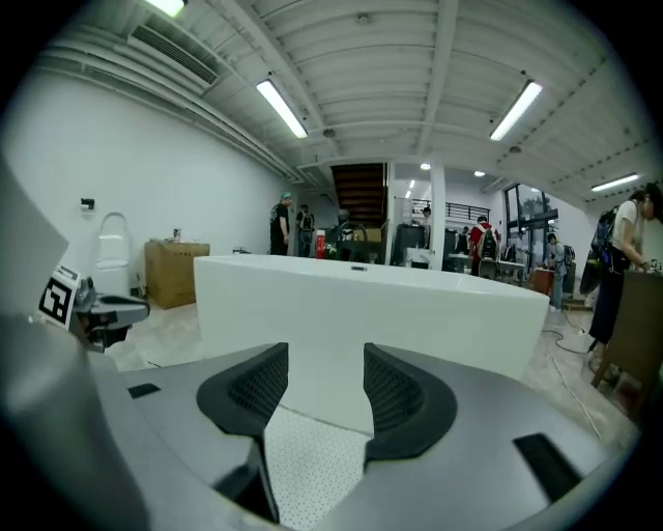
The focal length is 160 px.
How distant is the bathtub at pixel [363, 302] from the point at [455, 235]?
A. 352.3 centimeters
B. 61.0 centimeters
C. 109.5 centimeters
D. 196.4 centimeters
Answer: A. 352.3 centimeters
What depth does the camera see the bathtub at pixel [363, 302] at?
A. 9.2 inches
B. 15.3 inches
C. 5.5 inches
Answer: B. 15.3 inches
